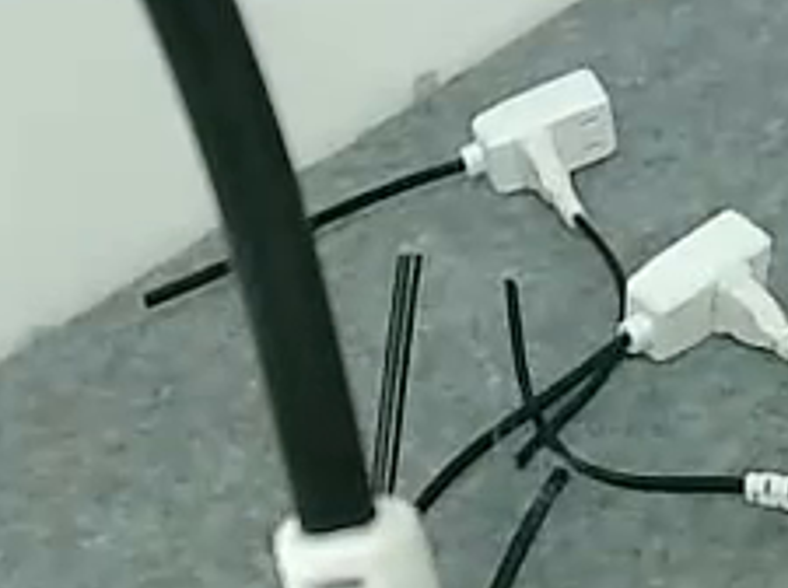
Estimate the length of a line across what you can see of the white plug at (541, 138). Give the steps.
Physical span ≈ 5.1 cm
Edge pixels: (512, 192), (578, 72)
Apparent span = sqrt((578 - 512)^2 + (192 - 72)^2) = 137 px
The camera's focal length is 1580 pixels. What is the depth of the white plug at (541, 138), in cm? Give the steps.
Distance from the camera = focal length * physical span / apparent span = 1580 * 5.1 / 137 = 58.8 cm
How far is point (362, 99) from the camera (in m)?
0.64
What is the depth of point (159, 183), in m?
0.59
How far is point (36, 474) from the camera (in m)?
0.53
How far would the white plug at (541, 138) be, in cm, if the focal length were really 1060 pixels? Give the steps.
Distance from the camera = focal length * physical span / apparent span = 1060 * 5.1 / 137 = 39.5 cm
